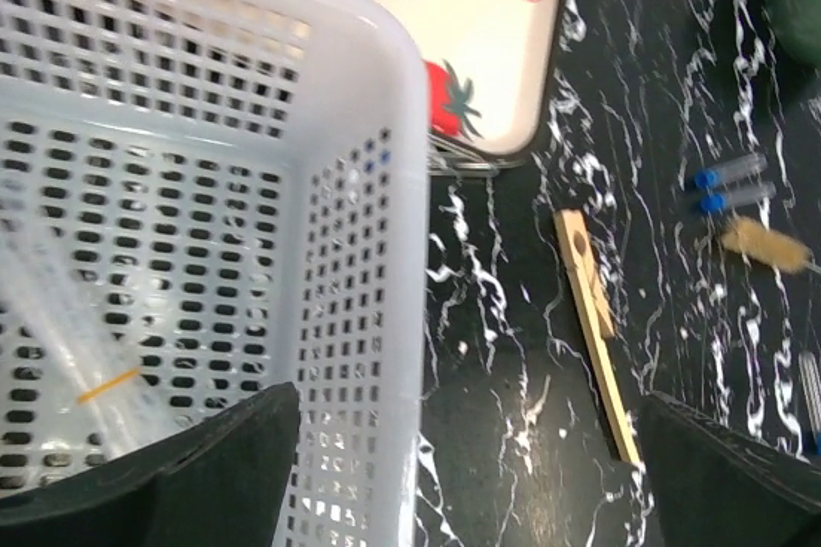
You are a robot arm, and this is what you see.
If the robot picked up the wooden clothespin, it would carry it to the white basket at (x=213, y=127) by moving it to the left in the frame.
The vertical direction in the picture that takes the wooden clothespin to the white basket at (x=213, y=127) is up.
